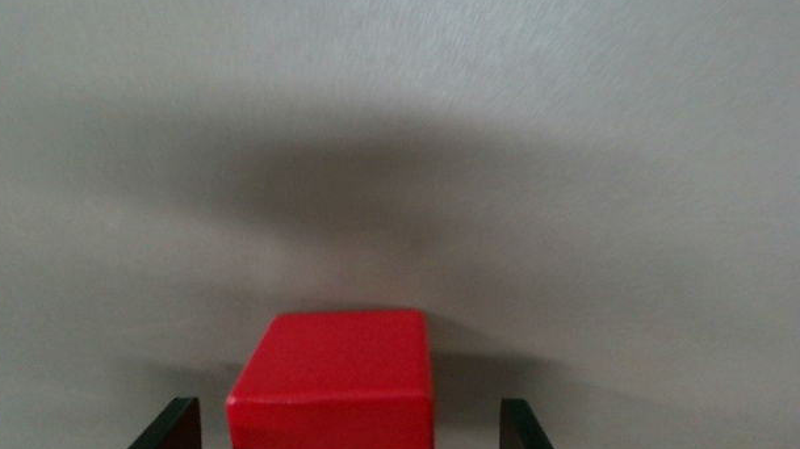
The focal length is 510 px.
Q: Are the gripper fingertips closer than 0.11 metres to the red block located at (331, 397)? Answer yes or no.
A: Yes
